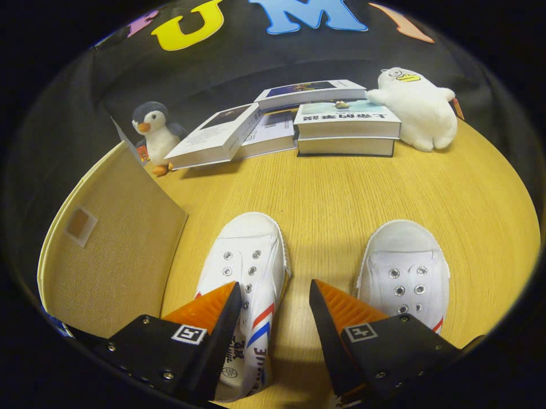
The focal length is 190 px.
Q1. Give me the range from the camera to point (371,101).
a) 262 mm
b) 176 mm
A1. a

Q2. distance camera point (166,166)
a) 987 mm
b) 471 mm
c) 225 mm
A2. b

Q3. Estimate the depth separation of point (170,167) relative to point (312,194).
a) 201 mm
b) 125 mm
A3. a

Q4. i need the depth for point (371,127)
a) 128 mm
b) 232 mm
A4. b

Q5. Estimate the camera's range to point (148,303).
a) 761 mm
b) 170 mm
c) 360 mm
A5. b

Q6. Estimate the camera's range to point (193,237).
a) 432 mm
b) 695 mm
c) 269 mm
d) 167 mm
A6. c

Q7. If I drew a straight line from point (193,237) to point (166,166), how long would it be?
a) 169 mm
b) 43 mm
c) 86 mm
d) 333 mm
A7. d

Q8. Between point (371,127) and point (371,101), how far is it?
a) 22 mm
b) 36 mm
c) 101 mm
d) 60 mm
A8. c

